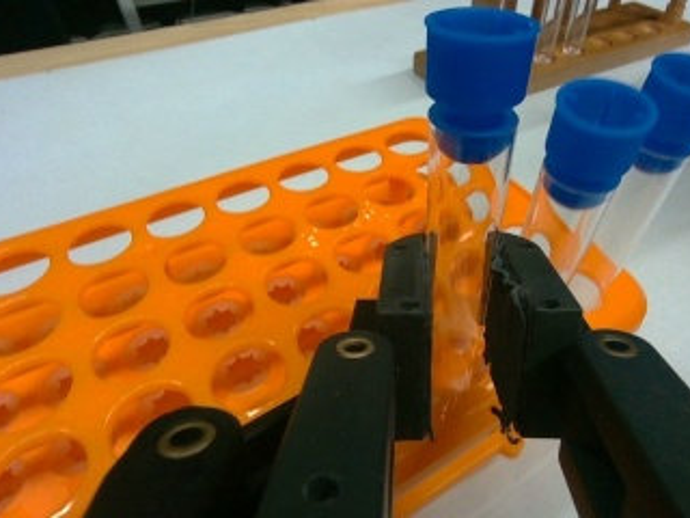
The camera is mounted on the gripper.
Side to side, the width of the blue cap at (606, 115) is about 15 mm.
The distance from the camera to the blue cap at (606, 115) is 78 mm.
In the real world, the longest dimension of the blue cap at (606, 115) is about 22 mm.
